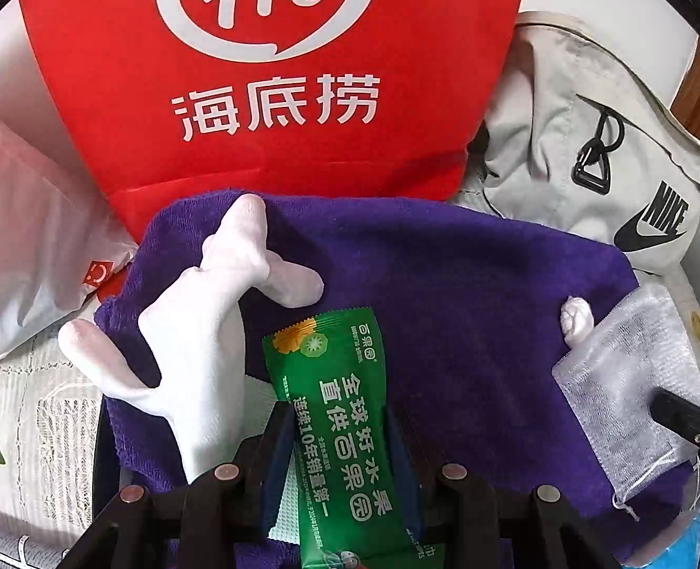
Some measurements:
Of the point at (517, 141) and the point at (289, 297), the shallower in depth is the point at (289, 297).
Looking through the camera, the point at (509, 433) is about 14.0cm away.
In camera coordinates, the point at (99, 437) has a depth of 9.3cm.
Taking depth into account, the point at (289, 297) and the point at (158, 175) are 10.4cm apart.
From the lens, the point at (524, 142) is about 18.6cm away.
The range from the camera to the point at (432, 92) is 13.6cm.
